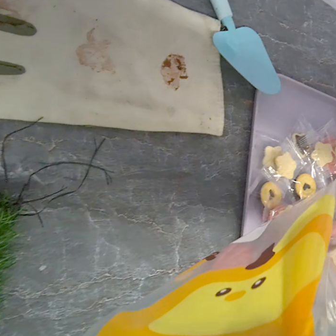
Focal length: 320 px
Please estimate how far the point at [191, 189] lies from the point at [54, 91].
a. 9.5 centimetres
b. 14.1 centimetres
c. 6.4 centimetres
b. 14.1 centimetres
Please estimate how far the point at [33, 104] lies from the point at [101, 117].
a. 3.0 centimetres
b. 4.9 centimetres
b. 4.9 centimetres
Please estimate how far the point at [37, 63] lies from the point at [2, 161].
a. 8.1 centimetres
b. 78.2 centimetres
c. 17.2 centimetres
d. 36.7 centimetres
a. 8.1 centimetres
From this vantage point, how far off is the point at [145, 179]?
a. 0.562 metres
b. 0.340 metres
b. 0.340 metres
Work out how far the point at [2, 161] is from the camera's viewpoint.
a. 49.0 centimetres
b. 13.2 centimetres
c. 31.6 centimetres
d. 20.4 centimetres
c. 31.6 centimetres
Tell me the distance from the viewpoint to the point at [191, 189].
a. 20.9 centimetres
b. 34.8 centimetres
b. 34.8 centimetres
